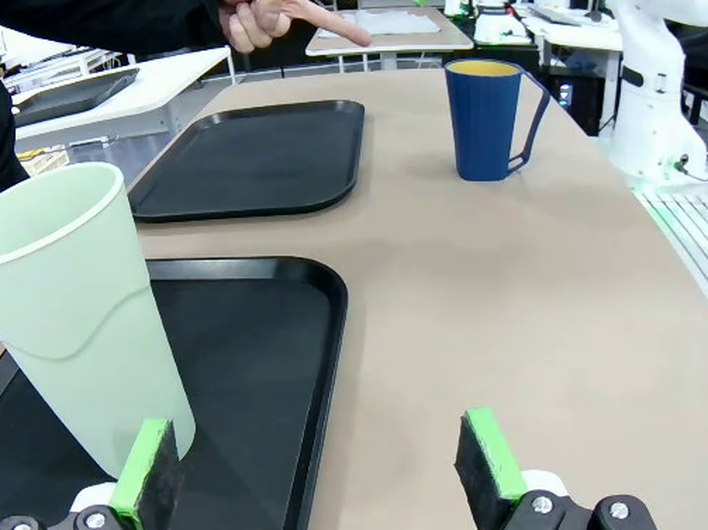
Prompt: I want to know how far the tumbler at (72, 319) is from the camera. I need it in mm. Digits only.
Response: 176

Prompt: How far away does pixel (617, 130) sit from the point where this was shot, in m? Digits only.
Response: 0.805

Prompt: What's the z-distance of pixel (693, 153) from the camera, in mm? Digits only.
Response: 762

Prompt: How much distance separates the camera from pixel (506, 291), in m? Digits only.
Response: 0.373

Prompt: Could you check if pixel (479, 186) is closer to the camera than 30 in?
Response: Yep.

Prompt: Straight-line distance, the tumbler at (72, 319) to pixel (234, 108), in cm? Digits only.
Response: 71.9

